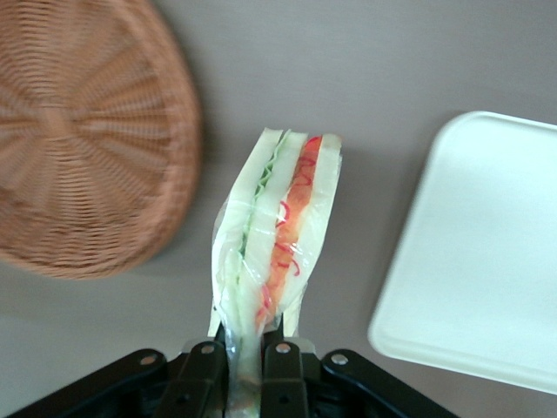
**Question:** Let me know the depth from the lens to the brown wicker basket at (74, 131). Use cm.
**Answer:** 31.8

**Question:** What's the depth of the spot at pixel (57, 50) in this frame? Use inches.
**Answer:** 11.7

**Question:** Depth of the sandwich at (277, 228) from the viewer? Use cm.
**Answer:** 13.8

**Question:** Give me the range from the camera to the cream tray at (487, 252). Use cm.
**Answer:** 32.7

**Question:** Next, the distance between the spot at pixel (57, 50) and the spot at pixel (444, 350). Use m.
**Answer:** 0.487

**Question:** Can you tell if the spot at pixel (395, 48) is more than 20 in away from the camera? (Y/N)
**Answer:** N.

